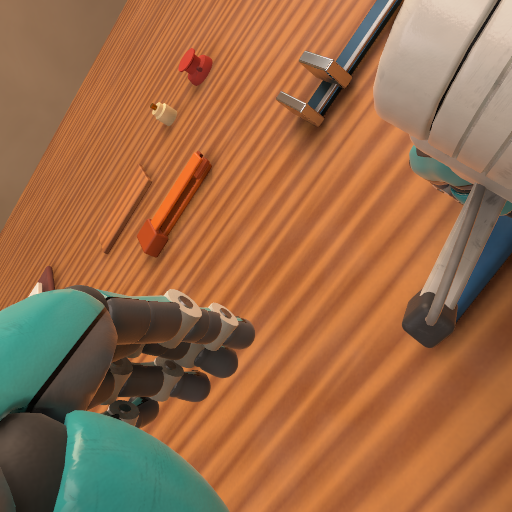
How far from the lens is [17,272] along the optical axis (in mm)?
1063

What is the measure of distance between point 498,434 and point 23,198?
1345 mm

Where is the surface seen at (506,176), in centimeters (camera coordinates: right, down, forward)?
(5.7, -1.8, 10.6)

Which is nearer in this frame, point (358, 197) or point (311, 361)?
point (311, 361)

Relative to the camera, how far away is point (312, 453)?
30.9 cm

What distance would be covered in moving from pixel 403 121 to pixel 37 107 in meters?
2.08

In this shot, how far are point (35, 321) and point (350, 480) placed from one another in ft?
0.86

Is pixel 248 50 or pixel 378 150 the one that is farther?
pixel 248 50

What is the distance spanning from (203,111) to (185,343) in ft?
1.78

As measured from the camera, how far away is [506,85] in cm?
9.1

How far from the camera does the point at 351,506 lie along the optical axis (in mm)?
276

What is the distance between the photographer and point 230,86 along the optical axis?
23.33 inches

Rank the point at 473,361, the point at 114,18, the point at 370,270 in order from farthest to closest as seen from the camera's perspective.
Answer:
the point at 114,18, the point at 370,270, the point at 473,361

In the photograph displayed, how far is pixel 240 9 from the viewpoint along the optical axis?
65.5 centimetres

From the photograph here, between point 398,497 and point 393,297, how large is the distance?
0.382ft

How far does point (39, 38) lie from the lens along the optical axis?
70.16 inches

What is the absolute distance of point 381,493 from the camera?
266 millimetres

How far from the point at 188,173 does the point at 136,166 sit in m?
0.20

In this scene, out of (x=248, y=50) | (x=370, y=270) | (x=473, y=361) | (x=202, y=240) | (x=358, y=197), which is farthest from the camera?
(x=248, y=50)

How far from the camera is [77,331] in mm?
72

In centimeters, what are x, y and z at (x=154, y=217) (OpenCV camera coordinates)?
(-12.5, -4.7, 57.8)

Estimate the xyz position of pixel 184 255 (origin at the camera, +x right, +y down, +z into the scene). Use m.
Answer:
(-0.080, -0.001, 0.527)

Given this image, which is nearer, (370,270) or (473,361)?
(473,361)
